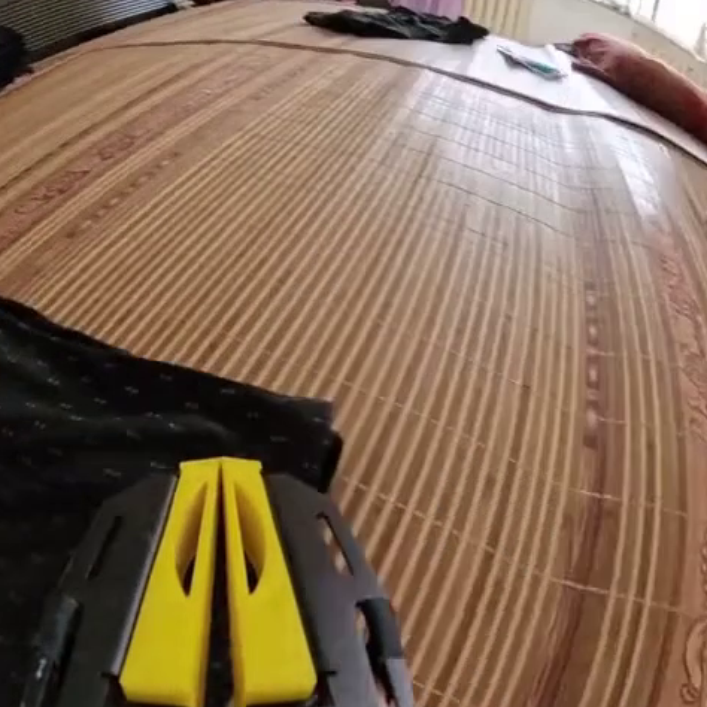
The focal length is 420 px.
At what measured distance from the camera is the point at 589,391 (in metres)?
0.307

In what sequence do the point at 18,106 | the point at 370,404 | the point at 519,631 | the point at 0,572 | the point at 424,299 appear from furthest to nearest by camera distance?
the point at 18,106 > the point at 424,299 > the point at 370,404 > the point at 519,631 > the point at 0,572

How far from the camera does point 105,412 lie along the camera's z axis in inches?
8.48

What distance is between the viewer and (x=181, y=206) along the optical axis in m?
0.382

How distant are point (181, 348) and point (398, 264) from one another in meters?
0.192

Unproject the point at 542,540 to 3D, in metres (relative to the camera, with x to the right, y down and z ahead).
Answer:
(0.118, 0.103, 0.229)

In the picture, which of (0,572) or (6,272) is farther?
(6,272)

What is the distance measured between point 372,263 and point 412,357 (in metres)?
0.100

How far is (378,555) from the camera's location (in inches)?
8.11

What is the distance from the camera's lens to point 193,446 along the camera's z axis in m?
0.209

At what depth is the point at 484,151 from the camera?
54.0 centimetres

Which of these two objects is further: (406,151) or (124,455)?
(406,151)

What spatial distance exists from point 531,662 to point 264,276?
0.314 meters

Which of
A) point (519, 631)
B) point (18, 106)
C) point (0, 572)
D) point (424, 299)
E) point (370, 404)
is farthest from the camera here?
point (18, 106)

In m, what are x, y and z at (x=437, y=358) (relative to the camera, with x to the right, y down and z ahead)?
(0.060, 0.003, 0.301)

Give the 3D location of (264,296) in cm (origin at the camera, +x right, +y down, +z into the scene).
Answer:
(-6.6, -4.4, 31.6)

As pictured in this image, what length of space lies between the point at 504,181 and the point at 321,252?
11.08 inches

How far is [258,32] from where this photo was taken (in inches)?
35.79

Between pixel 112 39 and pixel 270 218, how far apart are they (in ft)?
3.828

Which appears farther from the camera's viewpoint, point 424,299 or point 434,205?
point 434,205

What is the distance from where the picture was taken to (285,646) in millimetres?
58

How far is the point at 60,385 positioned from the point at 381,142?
46.4 cm

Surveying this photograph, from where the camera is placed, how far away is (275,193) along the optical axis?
0.412 m
